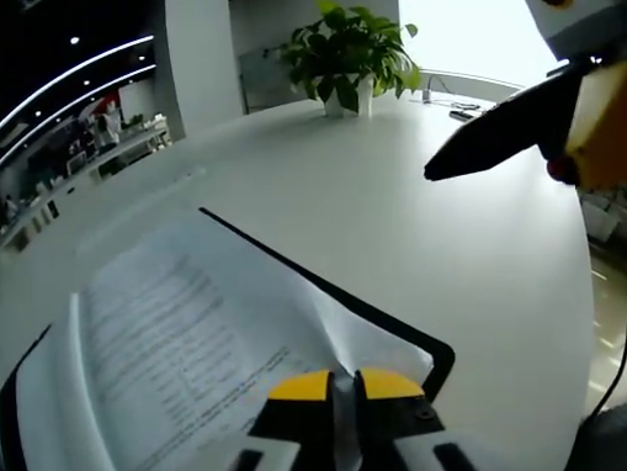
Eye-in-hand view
Q1. Can you tell if the printed page at <180, 353> is closer to the camera than the spot at <177, 237>? Yes or no?
A1. Yes.

Q2. what is distance between the spot at <243, 317> and the spot at <177, 237>
Report lengths in centimeters. Roughly is fine.
A2. 15 centimetres.

Q3. Compare the depth of the spot at <503, 169> and the spot at <526, 244>. Which is farther?
A3. The spot at <503, 169>.

Q4. depth from camera for the spot at <243, 317>
Report lengths in centimeters. Roughly is fine.
A4. 15 centimetres.

Q5. Guess how far the spot at <553, 201> is from the lens. Report lengths in centimeters. Roughly is fine.
A5. 22 centimetres.

Q6. Tell me how far into the scene the spot at <173, 411> sits, measured from the camera. Report lengths in centimeters. Roughly is fine.
A6. 10 centimetres.

Q7. Give me the range from the camera to the spot at <315, 231>. Report lengths in centimeters. Roughly is fine.
A7. 23 centimetres.

